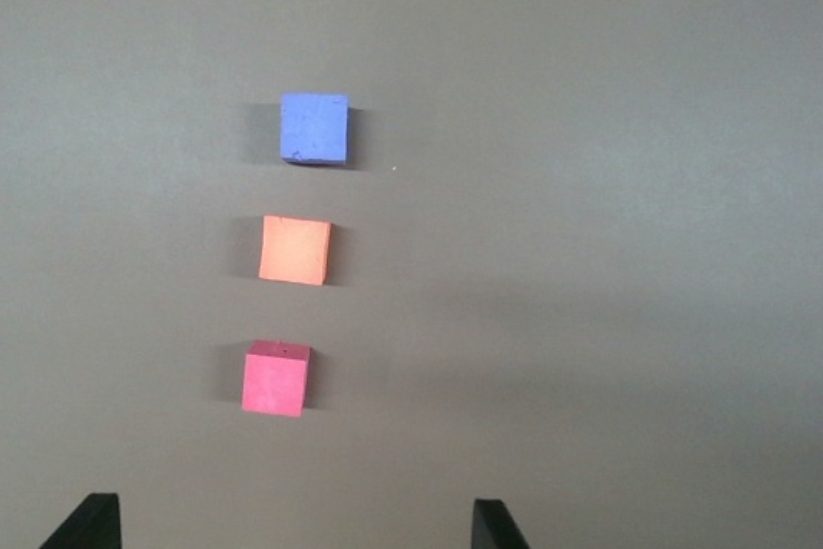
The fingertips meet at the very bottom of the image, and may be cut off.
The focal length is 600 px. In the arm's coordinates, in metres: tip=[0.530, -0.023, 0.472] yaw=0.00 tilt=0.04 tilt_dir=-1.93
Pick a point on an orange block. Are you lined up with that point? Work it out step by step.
Orange block: pixel (296, 250)
Where the gripper would land: (331, 309)
Gap right in the image ≈ -0.031 m
Gap up in the image ≈ 0.065 m
Image right, in the arm's axes = (cos(yaw), sin(yaw)) = (cos(0.00), sin(0.00)) = (1.000, 0.000)
Image up, in the arm's axes = (-sin(yaw), cos(yaw)) = (0.000, 1.000)
Move = gap right × image right + gap up × image up = -0.031 × (1.000, 0.000) + 0.065 × (0.000, 1.000) = (-0.031, 0.065) m
Goal = tip + move = (0.530, -0.023) + (-0.031, 0.065) = (0.499, 0.042) m
Length of the move = √((-0.031)² + 0.065²) = 0.072 m
Lined up (within 0.02 m)? 0.072 ≥ 0.02, so no
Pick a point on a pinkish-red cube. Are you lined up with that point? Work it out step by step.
Pinkish-red cube: pixel (273, 381)
Where the gripper would land: (331, 309)
Gap right in the image ≈ -0.058 m
Gap up in the image ≈ -0.064 m
Image right, in the arm's axes = (cos(yaw), sin(yaw)) = (cos(0.00), sin(0.00)) = (1.000, 0.000)
Image up, in the arm's axes = (-sin(yaw), cos(yaw)) = (0.000, 1.000)
Move = gap right × image right + gap up × image up = -0.058 × (1.000, 0.000) + (-0.064) × (0.000, 1.000) = (-0.058, -0.064) m
Goal = tip + move = (0.530, -0.023) + (-0.058, -0.064) = (0.472, -0.087) m
Length of the move = √((-0.058)² + (-0.064)²) = 0.086 m
Lined up (within 0.02 m)? 0.086 ≥ 0.02, so no
